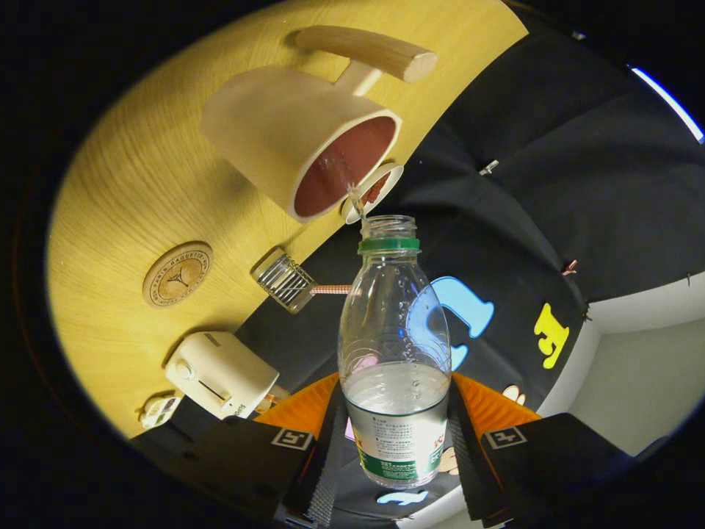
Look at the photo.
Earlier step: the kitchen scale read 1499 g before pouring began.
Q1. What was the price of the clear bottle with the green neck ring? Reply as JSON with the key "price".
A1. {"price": "cannot tell from the photo"}

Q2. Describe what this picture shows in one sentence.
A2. A gripper with orange and black jaws holds a clear bottle next to the open mouth of a cream-coloured pitcher, with a coaster and a cream appliance nearby on a wood-grain surface.

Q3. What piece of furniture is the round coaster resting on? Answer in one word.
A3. Table

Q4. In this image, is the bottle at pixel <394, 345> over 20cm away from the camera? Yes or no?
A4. No.

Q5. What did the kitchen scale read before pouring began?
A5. It read 1499 g.

